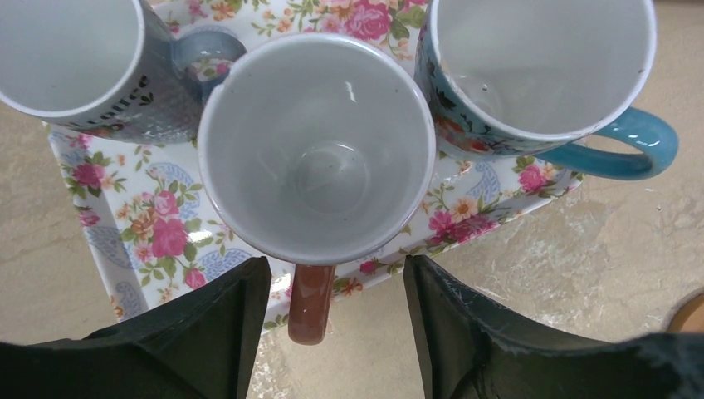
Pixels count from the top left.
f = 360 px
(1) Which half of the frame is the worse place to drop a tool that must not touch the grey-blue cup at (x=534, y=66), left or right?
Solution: right
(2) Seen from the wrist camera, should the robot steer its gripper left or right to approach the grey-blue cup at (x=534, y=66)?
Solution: right
